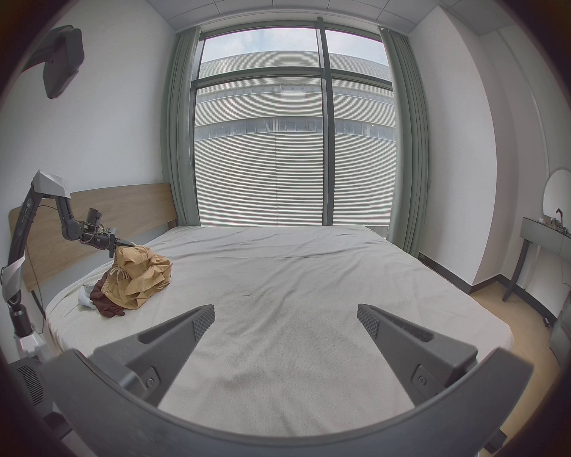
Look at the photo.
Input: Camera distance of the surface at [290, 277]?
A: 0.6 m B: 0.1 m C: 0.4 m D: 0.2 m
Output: A
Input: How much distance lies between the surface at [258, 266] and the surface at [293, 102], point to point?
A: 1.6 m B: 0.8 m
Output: A
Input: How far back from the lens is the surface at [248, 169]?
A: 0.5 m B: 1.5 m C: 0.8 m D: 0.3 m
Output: B
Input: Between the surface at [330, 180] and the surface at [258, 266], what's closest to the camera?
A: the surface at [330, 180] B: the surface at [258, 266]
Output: B
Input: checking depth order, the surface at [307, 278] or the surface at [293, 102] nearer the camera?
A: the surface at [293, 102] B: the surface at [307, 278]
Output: B
